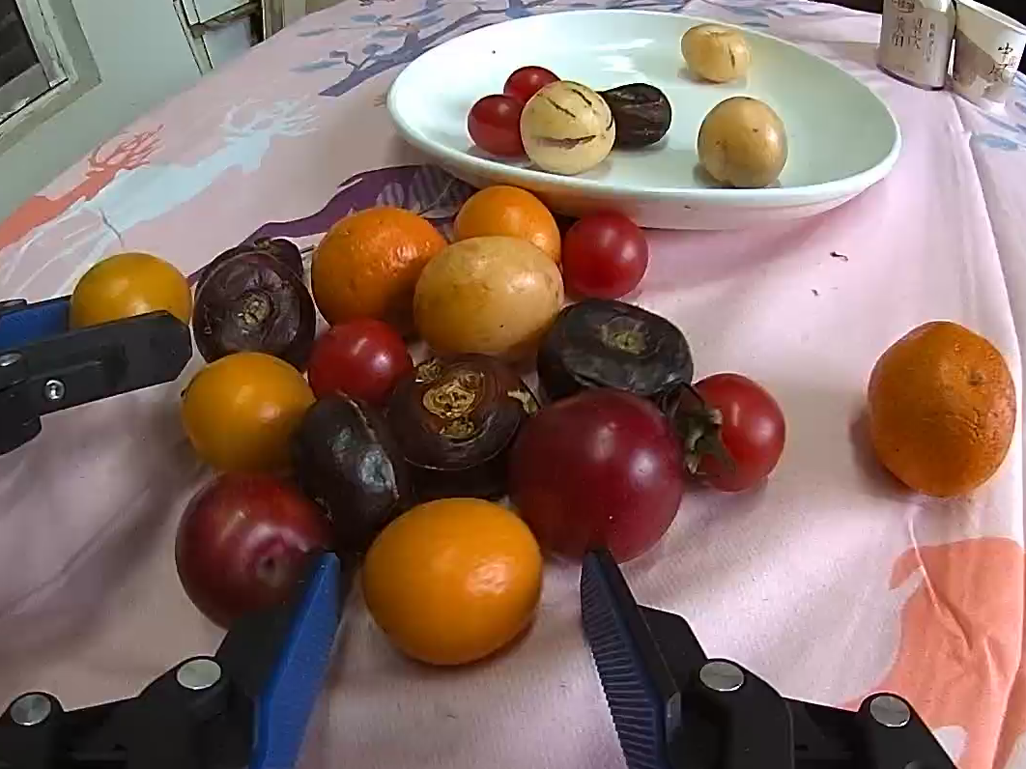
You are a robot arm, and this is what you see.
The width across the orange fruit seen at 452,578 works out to 36 mm.
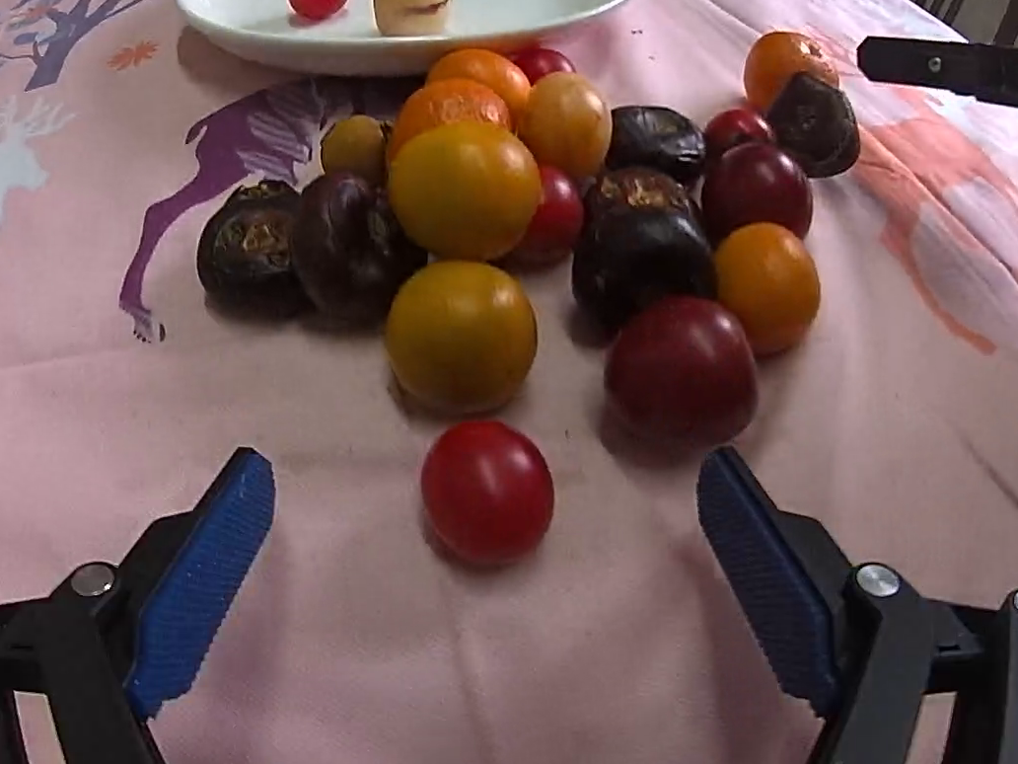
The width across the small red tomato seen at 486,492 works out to 28 mm.
